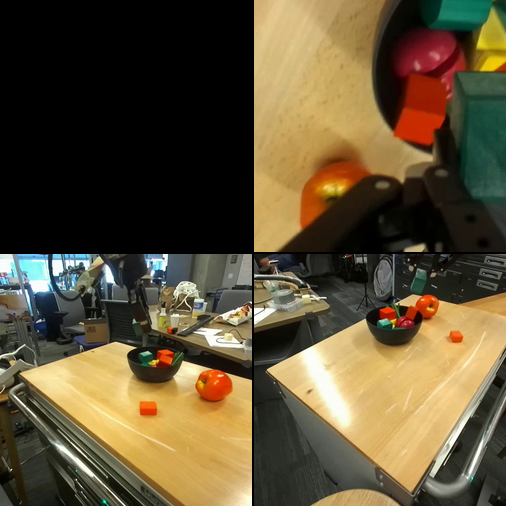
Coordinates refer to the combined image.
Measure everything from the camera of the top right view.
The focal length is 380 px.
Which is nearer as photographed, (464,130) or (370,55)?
(464,130)

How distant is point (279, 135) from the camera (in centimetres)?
34.0

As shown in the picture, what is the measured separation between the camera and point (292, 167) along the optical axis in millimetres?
363

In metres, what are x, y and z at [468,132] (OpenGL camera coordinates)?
(0.032, -0.002, -0.136)

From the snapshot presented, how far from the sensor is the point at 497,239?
8.4 cm

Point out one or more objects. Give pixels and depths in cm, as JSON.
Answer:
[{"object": "green block", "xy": [499, 129], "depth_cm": 13.6}]

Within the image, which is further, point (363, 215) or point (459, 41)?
point (459, 41)

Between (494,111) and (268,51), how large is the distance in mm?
206

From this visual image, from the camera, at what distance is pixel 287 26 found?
28.5cm

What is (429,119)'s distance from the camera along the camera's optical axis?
0.842ft

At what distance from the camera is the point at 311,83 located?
31.5 cm

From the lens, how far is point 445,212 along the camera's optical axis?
0.310 ft

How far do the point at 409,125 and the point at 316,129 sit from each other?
0.357ft

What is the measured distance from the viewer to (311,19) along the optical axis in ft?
0.933

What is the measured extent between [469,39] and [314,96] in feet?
0.434

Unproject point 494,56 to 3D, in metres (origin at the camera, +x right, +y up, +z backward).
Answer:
(0.085, 0.052, -0.278)

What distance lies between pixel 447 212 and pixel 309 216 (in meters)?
0.258

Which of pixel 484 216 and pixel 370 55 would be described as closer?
pixel 484 216
